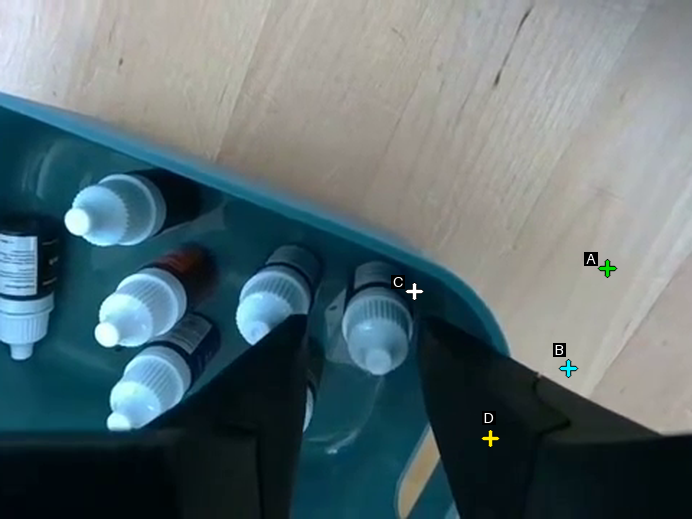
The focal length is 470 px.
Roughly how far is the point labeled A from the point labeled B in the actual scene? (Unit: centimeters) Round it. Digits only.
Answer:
3
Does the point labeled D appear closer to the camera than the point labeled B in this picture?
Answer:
yes
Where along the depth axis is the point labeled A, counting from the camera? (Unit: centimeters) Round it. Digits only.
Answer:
14
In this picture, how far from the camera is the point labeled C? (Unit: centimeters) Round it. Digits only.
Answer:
13
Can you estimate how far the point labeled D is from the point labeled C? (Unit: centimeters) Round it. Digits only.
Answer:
6
